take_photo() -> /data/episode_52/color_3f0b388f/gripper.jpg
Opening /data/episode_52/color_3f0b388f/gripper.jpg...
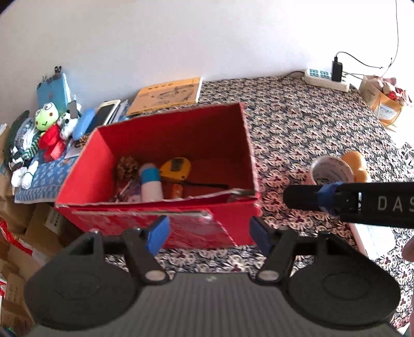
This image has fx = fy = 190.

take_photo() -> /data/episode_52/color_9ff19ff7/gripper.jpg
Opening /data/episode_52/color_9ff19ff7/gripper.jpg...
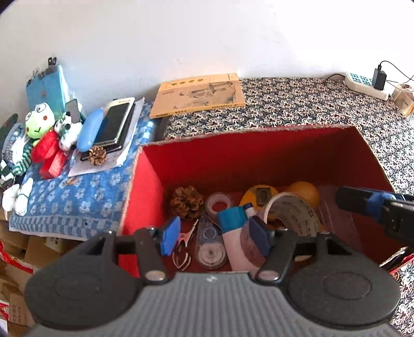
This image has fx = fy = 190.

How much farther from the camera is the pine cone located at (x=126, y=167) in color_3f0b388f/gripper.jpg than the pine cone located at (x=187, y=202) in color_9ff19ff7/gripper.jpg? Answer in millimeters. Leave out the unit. 99
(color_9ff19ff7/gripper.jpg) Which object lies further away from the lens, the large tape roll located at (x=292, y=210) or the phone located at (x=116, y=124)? phone
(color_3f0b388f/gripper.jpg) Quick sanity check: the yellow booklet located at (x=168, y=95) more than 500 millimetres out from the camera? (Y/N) Y.
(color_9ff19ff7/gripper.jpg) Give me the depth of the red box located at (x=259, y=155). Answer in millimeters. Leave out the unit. 246
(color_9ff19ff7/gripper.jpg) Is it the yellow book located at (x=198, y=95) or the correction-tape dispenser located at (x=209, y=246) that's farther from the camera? yellow book
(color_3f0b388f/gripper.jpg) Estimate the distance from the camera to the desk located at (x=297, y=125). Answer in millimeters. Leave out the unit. 433
